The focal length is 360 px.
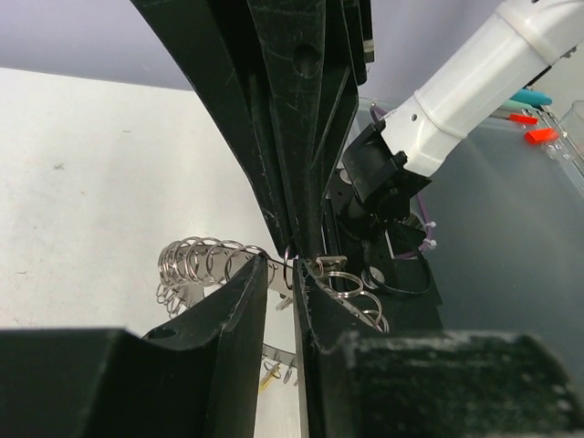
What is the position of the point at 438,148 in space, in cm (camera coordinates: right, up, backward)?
(14.3, 7.2, -34.6)

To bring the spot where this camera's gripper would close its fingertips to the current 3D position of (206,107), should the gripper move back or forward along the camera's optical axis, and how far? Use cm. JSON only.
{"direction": "back", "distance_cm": 2.8}

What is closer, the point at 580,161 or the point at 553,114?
the point at 580,161

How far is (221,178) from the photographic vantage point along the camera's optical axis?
490 millimetres

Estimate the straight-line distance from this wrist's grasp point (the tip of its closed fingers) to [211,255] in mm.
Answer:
40

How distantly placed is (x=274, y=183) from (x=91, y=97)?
0.511 metres

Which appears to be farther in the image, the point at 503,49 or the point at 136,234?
the point at 136,234

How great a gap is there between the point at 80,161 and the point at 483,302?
21.78 inches

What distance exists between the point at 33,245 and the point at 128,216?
0.326 feet

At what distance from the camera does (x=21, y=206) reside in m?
0.402

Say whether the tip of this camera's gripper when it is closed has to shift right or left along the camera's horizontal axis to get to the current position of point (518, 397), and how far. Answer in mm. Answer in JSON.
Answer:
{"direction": "right", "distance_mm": 24}

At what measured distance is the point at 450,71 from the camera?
317 millimetres

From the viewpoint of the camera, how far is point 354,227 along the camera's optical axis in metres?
0.455

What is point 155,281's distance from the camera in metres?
0.387

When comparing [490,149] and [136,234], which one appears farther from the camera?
[490,149]

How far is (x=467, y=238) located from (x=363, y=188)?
0.804 feet

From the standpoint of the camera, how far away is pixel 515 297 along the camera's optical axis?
0.485m

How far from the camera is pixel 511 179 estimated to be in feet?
2.082

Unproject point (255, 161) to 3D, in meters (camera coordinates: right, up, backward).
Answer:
(-0.013, 0.022, -0.129)

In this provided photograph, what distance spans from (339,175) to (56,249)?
368mm

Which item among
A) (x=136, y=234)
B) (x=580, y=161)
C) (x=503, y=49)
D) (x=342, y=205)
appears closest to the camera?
(x=503, y=49)

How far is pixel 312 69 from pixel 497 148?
0.700 m

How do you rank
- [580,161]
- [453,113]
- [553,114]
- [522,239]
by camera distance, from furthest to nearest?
[553,114], [580,161], [522,239], [453,113]

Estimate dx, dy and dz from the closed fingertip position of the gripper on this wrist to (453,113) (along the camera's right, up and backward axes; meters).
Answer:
(0.152, 0.116, -0.172)

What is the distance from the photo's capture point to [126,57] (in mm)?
576

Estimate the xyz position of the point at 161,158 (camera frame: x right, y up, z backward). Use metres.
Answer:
(-0.176, 0.088, -0.487)

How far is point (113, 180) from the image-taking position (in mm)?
449
